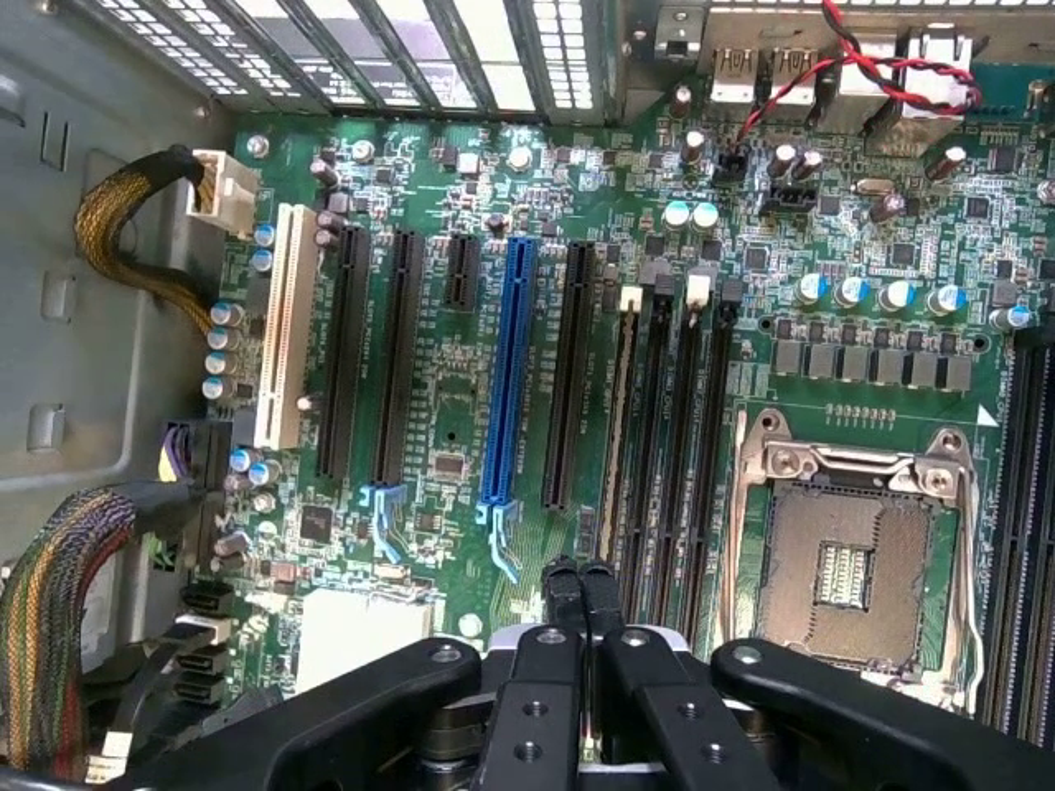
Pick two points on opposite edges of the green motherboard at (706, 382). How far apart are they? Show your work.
True size ≈ 26.0 cm
Edge pixels: (243, 374), (1008, 388)
Size in pixels = √((1008 − 243)² + (388 − 374)²) = 765 px
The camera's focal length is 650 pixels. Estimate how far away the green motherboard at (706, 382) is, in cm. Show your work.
Distance = focal length × true size / size in pixels = 650 × 26.0 / 765 = 22.1 cm
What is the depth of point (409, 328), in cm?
23.0
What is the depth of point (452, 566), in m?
0.229
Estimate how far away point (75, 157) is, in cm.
18.5
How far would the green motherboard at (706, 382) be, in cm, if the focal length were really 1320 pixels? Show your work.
Distance = focal length × true size / size in pixels = 1320 × 26.0 / 765 = 44.9 cm
